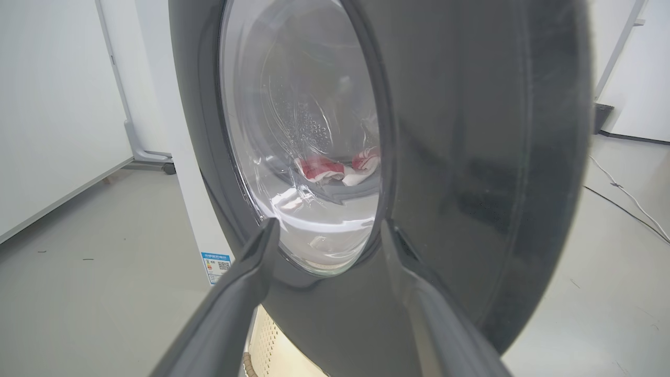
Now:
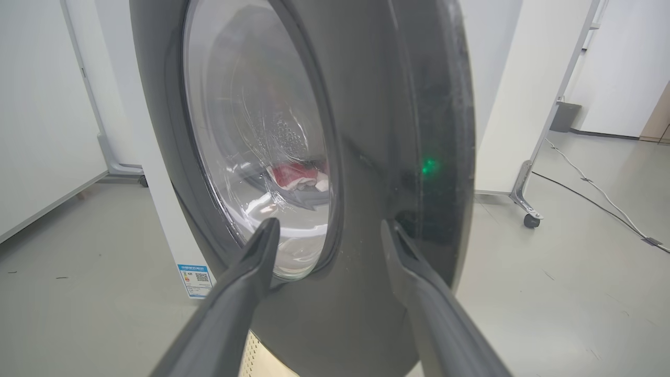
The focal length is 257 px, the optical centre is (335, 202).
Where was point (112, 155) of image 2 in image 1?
[138, 142]
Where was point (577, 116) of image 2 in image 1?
[608, 118]
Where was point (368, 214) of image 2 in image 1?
[437, 215]
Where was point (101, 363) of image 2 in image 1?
[124, 345]
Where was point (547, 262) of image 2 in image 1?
[574, 269]
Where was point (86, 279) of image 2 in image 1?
[111, 262]
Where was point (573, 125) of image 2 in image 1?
[604, 127]
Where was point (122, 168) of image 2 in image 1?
[147, 155]
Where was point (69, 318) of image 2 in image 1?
[95, 299]
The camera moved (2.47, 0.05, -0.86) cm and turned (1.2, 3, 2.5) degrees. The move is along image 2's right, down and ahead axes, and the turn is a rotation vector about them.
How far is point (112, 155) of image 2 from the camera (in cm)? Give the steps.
Match in image 1: (138, 142)
Lens distortion: too large to triangulate
Depth by eye ≈ 110.5 cm
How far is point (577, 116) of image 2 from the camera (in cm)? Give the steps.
Match in image 1: (608, 118)
Lens distortion: too large to triangulate
Depth by eye ≈ 266.4 cm
